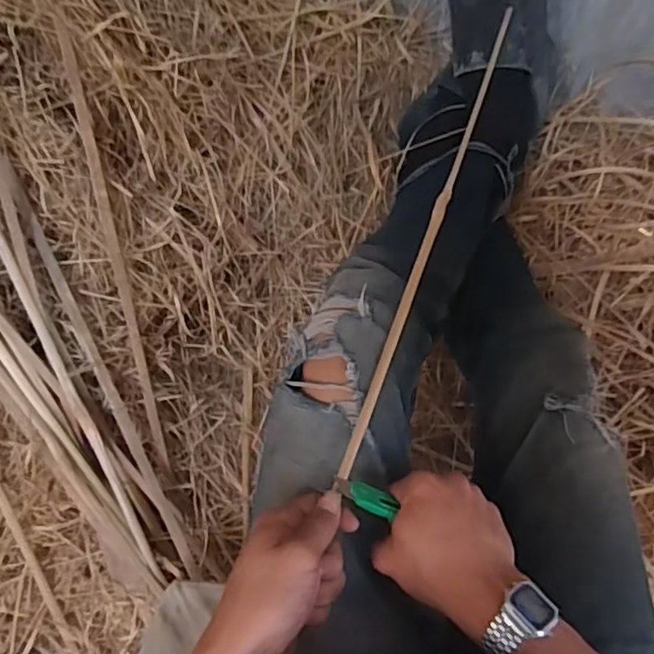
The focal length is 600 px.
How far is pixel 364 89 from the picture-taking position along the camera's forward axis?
92.3 centimetres

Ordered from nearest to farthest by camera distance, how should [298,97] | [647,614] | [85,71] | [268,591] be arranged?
[268,591]
[647,614]
[85,71]
[298,97]

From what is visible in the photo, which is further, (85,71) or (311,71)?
(311,71)

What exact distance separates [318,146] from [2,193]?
41.9 cm

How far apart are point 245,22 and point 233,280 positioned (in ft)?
1.099

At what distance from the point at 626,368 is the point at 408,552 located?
471mm

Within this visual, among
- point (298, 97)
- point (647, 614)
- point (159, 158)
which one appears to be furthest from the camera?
point (298, 97)

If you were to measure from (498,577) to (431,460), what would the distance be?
1.170 ft

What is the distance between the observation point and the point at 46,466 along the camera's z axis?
716 mm

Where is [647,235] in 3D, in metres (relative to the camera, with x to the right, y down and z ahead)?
(0.427, -0.122, 0.798)

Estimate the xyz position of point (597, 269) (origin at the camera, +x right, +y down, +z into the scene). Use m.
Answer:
(0.367, -0.077, 0.812)

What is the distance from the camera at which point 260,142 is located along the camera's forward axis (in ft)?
2.770

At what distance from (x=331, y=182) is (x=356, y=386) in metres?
0.503

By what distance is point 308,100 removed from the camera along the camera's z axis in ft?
2.832

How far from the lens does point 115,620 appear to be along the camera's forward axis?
29.52 inches

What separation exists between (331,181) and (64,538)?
60.5 cm

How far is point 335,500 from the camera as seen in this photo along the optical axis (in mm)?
432

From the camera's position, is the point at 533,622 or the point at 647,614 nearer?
the point at 533,622

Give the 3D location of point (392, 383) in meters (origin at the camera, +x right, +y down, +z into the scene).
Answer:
(0.055, 0.047, 0.502)

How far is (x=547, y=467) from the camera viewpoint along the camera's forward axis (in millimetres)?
532

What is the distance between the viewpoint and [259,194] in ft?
2.777

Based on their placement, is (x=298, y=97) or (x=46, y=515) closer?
(x=46, y=515)

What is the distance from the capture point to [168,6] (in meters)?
0.744
